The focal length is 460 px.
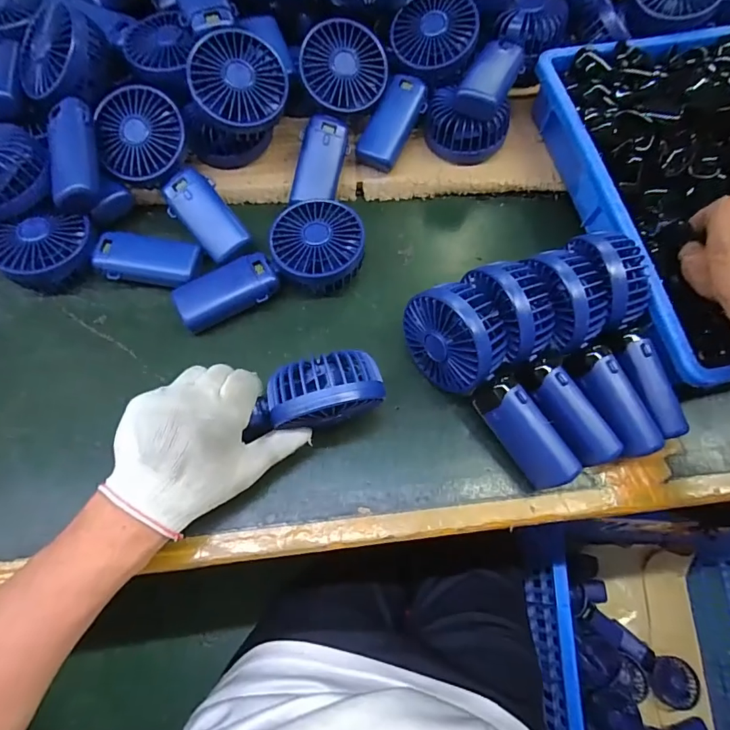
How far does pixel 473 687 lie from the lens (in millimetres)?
474

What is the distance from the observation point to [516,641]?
530 millimetres

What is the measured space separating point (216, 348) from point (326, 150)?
22.7cm

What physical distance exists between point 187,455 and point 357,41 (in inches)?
16.62

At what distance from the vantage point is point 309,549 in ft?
1.18

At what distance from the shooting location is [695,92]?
44.4 cm

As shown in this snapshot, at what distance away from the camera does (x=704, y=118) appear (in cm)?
44.1

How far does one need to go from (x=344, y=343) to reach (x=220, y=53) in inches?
11.02

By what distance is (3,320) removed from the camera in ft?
1.39

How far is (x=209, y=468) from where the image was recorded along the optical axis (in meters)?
0.32

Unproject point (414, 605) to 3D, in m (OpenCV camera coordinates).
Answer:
(0.061, 0.298, 0.574)

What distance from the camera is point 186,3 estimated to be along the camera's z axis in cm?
41.7

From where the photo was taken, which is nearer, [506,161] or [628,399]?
[628,399]

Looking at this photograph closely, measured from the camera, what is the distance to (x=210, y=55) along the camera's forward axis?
411 millimetres

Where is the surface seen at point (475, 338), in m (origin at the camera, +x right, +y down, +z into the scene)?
(0.082, -0.019, 0.344)

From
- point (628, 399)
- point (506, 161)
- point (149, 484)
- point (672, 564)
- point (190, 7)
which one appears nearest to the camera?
point (149, 484)

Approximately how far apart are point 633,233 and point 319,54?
33.8cm

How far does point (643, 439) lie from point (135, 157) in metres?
0.50

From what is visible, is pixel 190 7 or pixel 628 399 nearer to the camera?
pixel 628 399

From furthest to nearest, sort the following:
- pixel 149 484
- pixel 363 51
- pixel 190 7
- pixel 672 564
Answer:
1. pixel 672 564
2. pixel 363 51
3. pixel 190 7
4. pixel 149 484

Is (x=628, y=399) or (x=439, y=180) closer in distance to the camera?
(x=628, y=399)

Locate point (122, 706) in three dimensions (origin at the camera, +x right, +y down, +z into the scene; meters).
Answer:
(-0.435, 0.610, 0.829)

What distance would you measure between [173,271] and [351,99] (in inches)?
9.63
